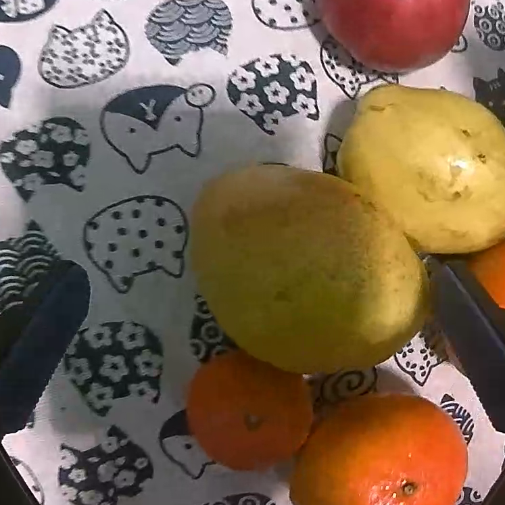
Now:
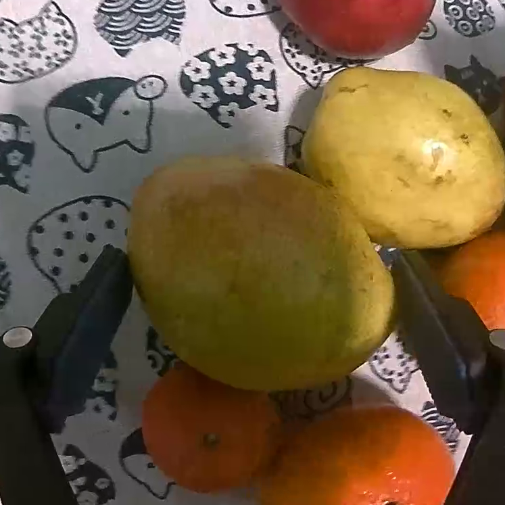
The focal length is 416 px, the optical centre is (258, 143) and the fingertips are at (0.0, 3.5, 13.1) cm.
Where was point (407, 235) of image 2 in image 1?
[428, 242]
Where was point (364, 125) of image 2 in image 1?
[390, 142]
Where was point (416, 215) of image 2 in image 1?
[435, 225]
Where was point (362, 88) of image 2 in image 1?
[391, 107]
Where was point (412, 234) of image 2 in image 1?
[432, 241]
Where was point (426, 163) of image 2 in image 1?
[445, 179]
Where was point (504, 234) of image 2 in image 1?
out of view
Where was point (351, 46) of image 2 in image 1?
[386, 60]
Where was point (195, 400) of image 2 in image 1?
[236, 385]
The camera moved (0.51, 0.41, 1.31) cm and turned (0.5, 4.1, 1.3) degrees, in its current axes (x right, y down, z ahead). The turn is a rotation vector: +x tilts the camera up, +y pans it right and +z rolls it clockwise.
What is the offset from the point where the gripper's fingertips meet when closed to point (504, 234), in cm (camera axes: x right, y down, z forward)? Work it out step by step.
Match in image 1: out of view, so can't triangulate
Estimated depth ≈ 13.0 cm
Right of the camera ≈ 9.0 cm
Down from the camera ≈ 3.3 cm
From the fingertips = (right, down, depth) − fingertips = (9.0, 3.3, 13.0) − (0.0, 3.5, 13.1) = (9.0, -0.2, -0.1) cm
Is that point where the fingertips would close? no
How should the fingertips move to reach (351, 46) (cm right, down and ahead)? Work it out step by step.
Match in image 1: (386, 60)
Lens distortion: small
Corrected for the turn = (386, 60) rotated by (-0.5, -4.1, -1.3) degrees = (352, 63)
Disparity in y = 63 − 46 = 17 px
Pixels from centre = 63 − 143 = -80 px
Depth = (focal length × move down − pixels from centre × move ahead) ÷ disparity = (416 × 0.41 − (-80) × 1.31) ÷ 17 = (170.56 − (-104.8)) ÷ 17 = 275.36 ÷ 17 = 16.2 cm
Right of the camera ≈ 3.8 cm
Down from the camera ≈ -3.9 cm
From the fingertips = (right, down, depth) − fingertips = (3.8, -3.9, 16.2) − (0.0, 3.5, 13.1) = (3.8, -7.4, 3.1) cm
Is that point where the fingertips would close? no
